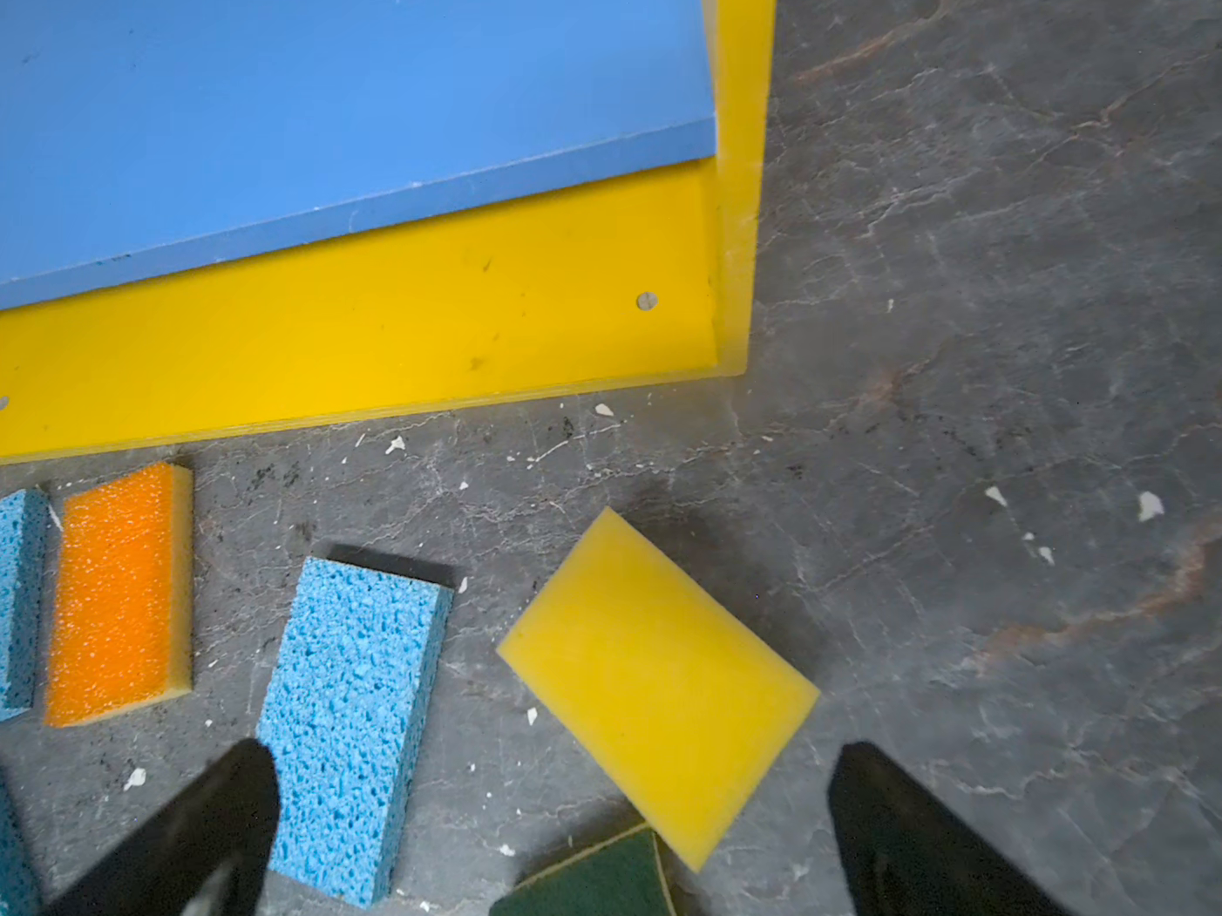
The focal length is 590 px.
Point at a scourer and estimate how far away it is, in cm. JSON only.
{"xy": [118, 658], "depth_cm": 29.0}
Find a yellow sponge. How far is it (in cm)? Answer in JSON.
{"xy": [682, 705], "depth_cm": 20.7}
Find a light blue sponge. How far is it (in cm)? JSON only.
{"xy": [340, 727], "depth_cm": 25.5}
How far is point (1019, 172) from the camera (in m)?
0.263
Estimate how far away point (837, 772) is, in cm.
9.3
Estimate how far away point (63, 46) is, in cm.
24.2
